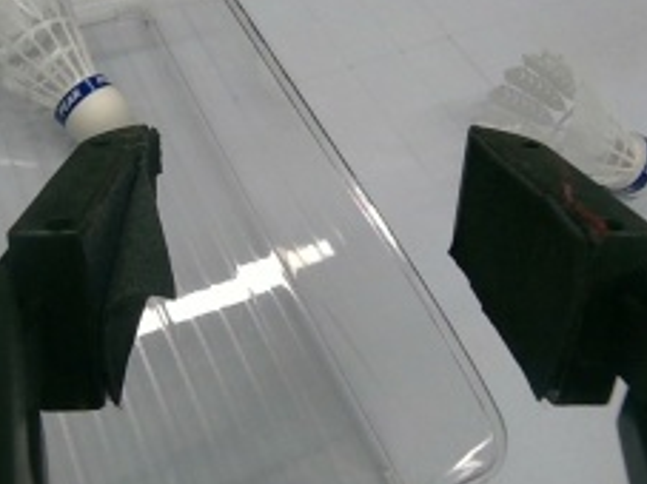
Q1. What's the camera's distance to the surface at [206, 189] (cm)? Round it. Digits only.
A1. 25

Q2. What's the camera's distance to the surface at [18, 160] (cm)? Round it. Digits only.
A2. 24

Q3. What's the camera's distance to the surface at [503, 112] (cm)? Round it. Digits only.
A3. 28

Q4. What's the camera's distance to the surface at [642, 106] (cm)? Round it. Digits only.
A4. 32

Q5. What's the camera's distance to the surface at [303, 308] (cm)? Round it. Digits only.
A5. 23

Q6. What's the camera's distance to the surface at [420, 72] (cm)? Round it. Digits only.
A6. 30

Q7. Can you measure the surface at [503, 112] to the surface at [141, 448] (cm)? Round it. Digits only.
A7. 21

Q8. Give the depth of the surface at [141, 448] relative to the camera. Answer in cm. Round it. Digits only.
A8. 20

